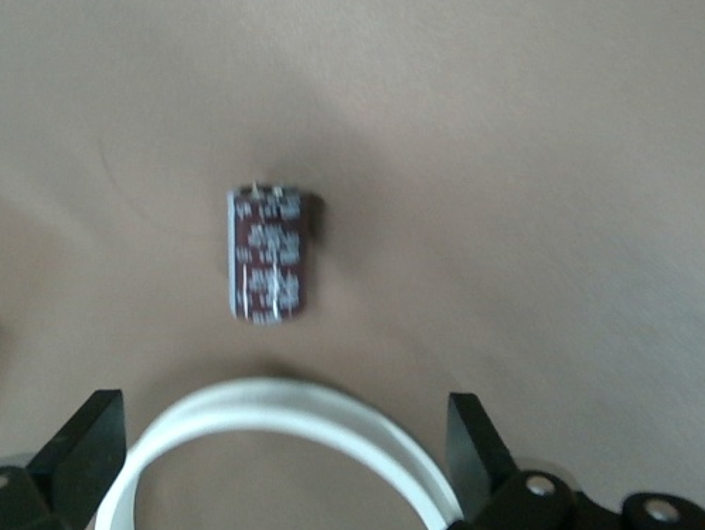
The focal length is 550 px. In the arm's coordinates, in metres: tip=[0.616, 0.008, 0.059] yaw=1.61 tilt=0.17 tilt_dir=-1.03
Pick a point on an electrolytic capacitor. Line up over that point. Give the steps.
Electrolytic capacitor: at (271, 255)
Where the gripper would land: (318, 339)
Offset right in the image ≈ -0.012 m
Offset up in the image ≈ 0.043 m
Image right, in the arm's axes = (cos(yaw), sin(yaw)) = (cos(1.61), sin(1.61)) = (-0.039, 0.999)
Image up, in the arm's axes = (-sin(yaw), cos(yaw)) = (-0.999, -0.039)
Move = offset right × image right + offset up × image up = -0.012 × (-0.039, 0.999) + 0.043 × (-0.999, -0.039) = (-0.042, -0.014) m
Goal = tip + move = (0.616, 0.008) + (-0.042, -0.014) = (0.574, -0.006) m
Distance to move = √((-0.042)² + (-0.014)²) = 0.044 m
Lined up to begin with (within 0.02 m)? 0.044 ≥ 0.02, so no
